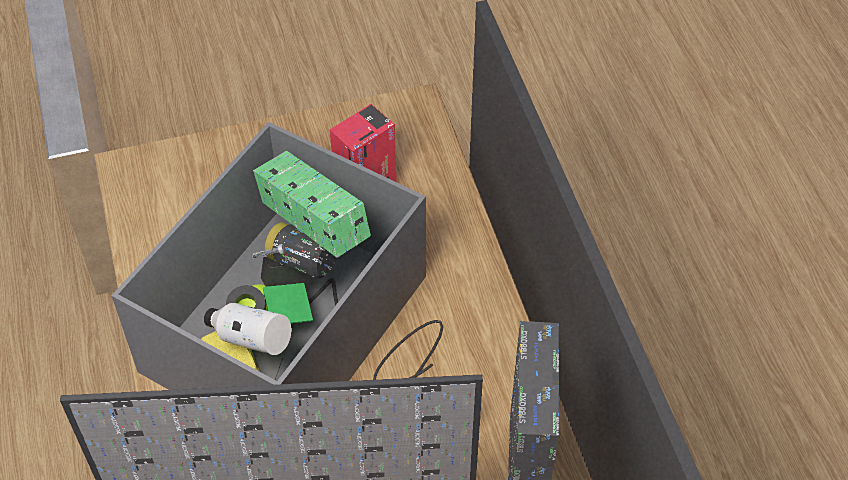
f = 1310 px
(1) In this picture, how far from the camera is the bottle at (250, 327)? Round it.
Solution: About 2.0 metres
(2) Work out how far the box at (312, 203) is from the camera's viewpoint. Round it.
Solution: About 2.0 metres
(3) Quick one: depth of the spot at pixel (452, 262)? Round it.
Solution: About 2.2 metres
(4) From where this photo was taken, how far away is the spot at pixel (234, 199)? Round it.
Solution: About 2.1 metres
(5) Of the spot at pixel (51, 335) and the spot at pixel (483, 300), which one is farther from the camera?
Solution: The spot at pixel (51, 335)
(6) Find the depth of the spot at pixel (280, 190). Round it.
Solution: About 2.0 metres
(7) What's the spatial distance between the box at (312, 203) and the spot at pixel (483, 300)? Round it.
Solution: About 0.4 metres
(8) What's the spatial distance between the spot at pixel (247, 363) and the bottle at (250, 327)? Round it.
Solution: About 0.1 metres
